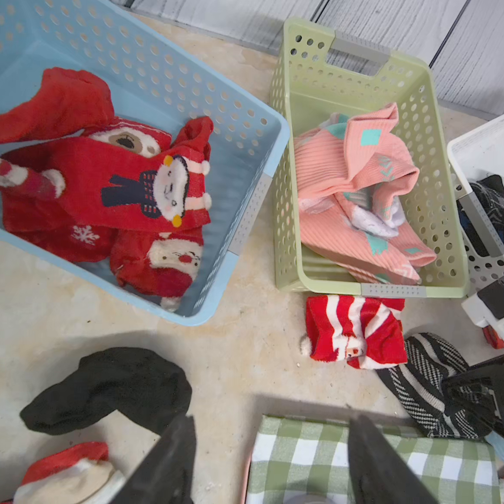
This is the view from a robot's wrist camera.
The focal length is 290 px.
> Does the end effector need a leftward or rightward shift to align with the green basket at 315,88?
right
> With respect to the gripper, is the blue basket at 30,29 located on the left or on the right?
left
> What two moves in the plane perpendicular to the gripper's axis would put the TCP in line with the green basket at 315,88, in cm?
right 7.2 centimetres, then up 10.4 centimetres
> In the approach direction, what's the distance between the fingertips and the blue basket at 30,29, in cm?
around 30.3 centimetres
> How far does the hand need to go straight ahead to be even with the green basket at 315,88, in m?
around 0.393 metres
